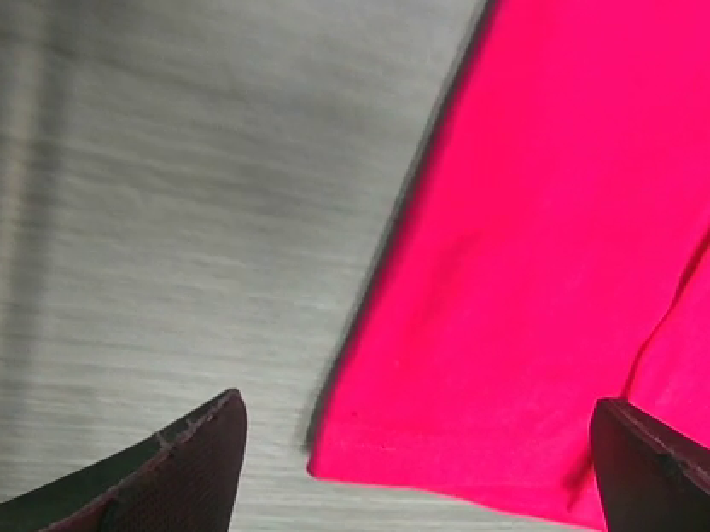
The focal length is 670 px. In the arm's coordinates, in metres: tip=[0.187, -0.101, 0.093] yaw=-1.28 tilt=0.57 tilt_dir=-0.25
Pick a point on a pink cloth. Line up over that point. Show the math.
Pink cloth: at (707, 144)
Spot straight below the gripper: (347, 293)
Error right in the image ≈ 0.129 m
Error up in the image ≈ 0.045 m
Image right, in the arm's axes = (cos(yaw), sin(yaw)) = (cos(-1.28), sin(-1.28)) = (0.287, -0.958)
Image up, in the arm's axes = (-sin(yaw), cos(yaw)) = (0.958, 0.287)
Move = error right × image right + error up × image up = 0.129 × (0.287, -0.958) + 0.045 × (0.958, 0.287) = (0.080, -0.111) m
Goal = tip + move = (0.187, -0.101) + (0.080, -0.111) = (0.267, -0.212) m
Length of the move = √(0.080² + (-0.111)²) = 0.137 m
Lined up before the move (within 0.02 m)? 0.137 ≥ 0.02, so no
